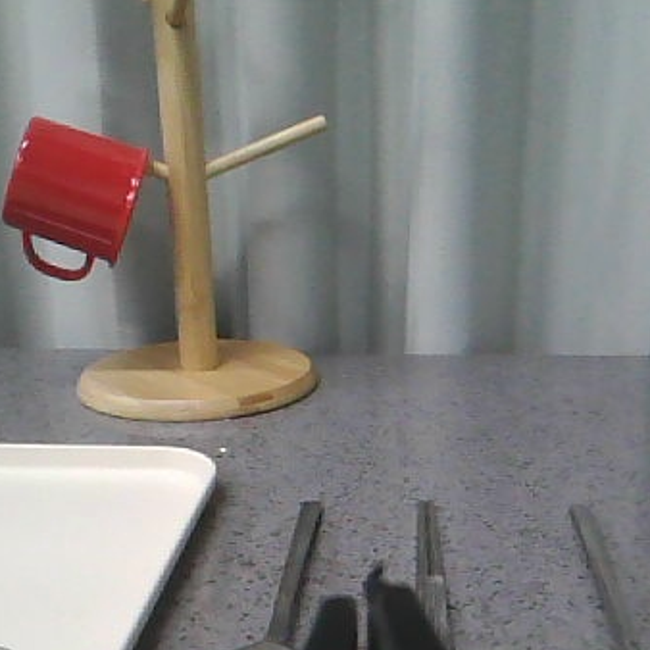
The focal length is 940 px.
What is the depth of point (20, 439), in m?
0.520
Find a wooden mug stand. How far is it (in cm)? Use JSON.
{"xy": [197, 377], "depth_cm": 58.9}
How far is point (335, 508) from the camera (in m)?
0.432
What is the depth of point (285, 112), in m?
0.638
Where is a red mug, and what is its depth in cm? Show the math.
Pixel: (74, 185)
Edges: (7, 183), (130, 222)
Apparent size = sqrt((130 - 7)^2 + (222 - 183)^2) = 129 px
Physical size: about 6.9 cm
Depth = focal length * physical size / apparent size = 940 * 6.9 / 129 = 50.3 cm
